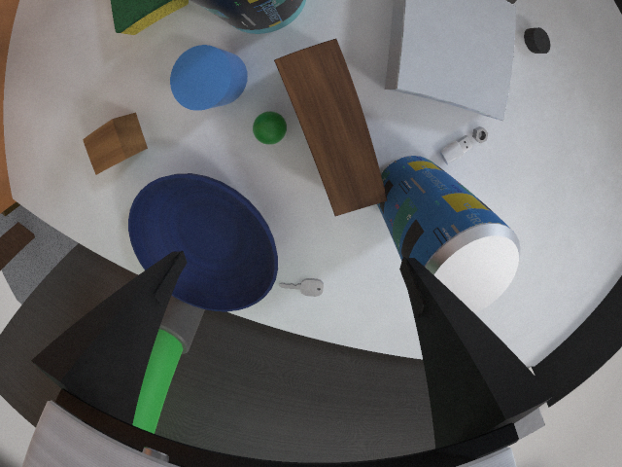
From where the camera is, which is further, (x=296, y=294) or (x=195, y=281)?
(x=296, y=294)

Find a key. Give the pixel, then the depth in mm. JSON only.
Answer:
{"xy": [306, 287], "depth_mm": 274}

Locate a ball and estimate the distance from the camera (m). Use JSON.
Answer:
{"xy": [269, 127], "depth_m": 0.164}

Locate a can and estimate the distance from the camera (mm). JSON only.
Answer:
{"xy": [448, 231], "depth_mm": 105}

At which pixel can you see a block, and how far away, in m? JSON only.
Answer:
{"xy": [333, 125], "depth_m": 0.145}

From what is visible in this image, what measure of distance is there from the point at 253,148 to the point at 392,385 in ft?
2.251

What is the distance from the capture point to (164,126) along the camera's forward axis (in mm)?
184

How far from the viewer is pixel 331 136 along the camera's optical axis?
149 millimetres

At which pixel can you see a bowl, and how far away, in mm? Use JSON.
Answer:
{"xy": [206, 240], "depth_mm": 244}

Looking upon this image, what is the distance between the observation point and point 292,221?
0.234 meters

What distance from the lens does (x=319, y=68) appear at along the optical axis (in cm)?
12.6

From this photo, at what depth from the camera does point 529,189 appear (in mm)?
201

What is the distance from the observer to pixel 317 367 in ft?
1.841

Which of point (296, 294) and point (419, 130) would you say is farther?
point (296, 294)

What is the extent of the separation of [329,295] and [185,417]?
14.95 inches

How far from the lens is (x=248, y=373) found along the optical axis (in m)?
0.479

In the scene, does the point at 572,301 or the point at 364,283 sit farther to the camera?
the point at 572,301

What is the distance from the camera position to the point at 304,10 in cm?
13.5

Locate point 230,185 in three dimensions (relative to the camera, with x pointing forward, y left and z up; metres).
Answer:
(0.215, 0.072, 0.043)

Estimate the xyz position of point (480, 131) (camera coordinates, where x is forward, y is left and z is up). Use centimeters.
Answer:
(17.7, -15.3, 9.2)

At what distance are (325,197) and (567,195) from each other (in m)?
0.317

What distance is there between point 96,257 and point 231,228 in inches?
22.49

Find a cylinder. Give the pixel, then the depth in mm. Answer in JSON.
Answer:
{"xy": [207, 78], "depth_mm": 132}
